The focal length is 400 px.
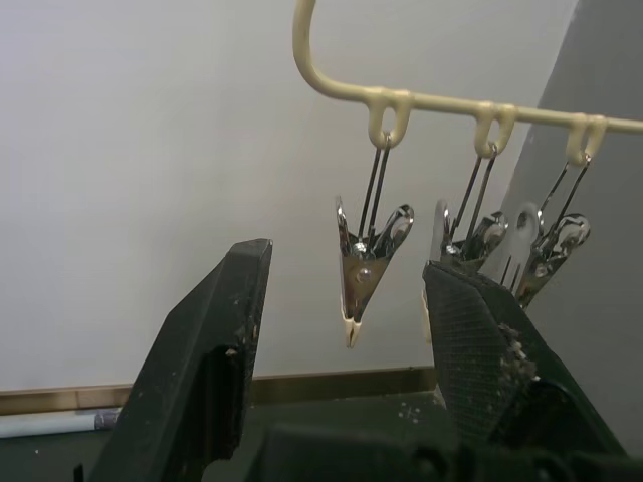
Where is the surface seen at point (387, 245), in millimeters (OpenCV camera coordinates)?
(31, 2, 180)

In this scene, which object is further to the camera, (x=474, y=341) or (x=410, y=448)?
(x=474, y=341)

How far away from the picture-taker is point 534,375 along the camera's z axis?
2.44 inches

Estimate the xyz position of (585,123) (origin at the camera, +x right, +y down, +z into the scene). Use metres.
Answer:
(0.139, -0.061, 0.201)

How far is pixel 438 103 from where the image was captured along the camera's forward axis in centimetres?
17.8

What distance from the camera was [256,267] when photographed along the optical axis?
80mm

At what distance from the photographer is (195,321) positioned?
6.8 cm

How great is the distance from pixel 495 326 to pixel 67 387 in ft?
3.519

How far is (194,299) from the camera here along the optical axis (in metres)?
0.074

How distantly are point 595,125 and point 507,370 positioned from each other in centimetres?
19.6

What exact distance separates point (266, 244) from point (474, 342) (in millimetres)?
50

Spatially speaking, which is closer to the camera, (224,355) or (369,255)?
(224,355)

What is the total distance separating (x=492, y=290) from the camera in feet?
0.256

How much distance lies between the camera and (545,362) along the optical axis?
0.208 ft

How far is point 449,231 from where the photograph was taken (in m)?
0.174

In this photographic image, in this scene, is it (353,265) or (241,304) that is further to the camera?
(353,265)

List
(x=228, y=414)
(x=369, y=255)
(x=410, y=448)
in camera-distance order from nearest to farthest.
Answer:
(x=410, y=448)
(x=228, y=414)
(x=369, y=255)

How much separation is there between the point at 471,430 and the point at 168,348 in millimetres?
58

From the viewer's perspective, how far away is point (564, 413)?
61 mm

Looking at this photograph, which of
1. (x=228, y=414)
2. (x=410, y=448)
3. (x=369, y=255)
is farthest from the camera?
(x=369, y=255)

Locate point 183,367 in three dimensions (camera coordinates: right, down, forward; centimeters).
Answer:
(-2.1, 1.9, 6.0)

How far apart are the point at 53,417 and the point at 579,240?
3.645 ft
